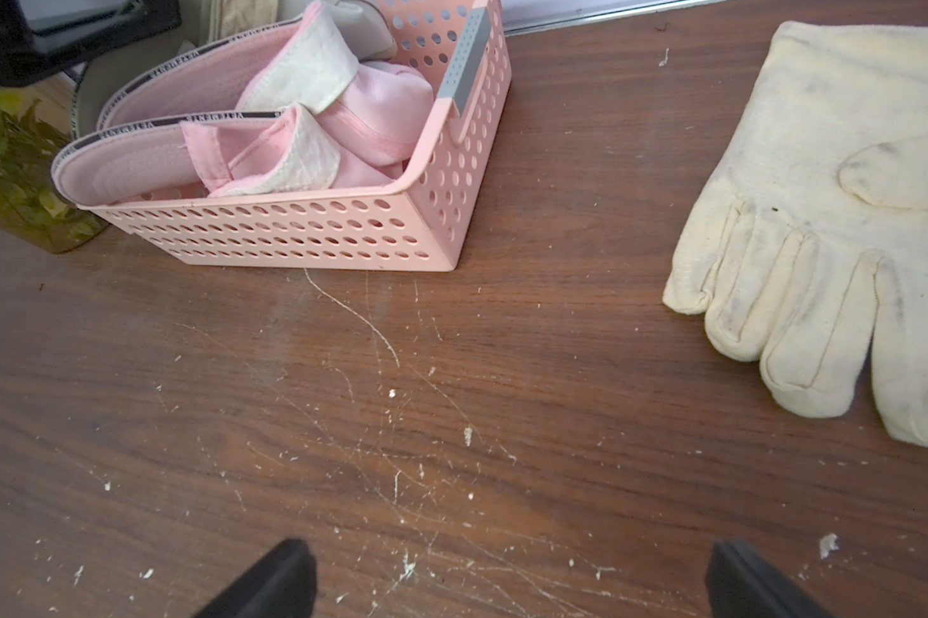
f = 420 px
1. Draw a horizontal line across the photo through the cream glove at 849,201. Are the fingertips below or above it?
below
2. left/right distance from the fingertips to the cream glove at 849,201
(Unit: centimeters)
19.1 cm right
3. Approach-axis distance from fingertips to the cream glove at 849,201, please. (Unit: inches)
about 6.8 in
